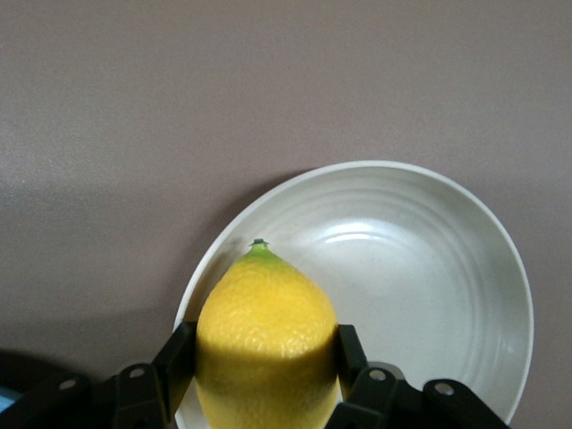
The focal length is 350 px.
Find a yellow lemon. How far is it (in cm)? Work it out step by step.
Location: (265, 313)
Edges: (196, 334), (335, 334)
Span in the image = 335 − 196 = 139 px
Actual span ≈ 5.7 cm
Depth = focal length × actual span ÷ span in the image = 350 × 5.7 ÷ 139 = 14.4 cm
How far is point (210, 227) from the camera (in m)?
0.18
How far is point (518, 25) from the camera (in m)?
0.20
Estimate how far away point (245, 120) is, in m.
0.18
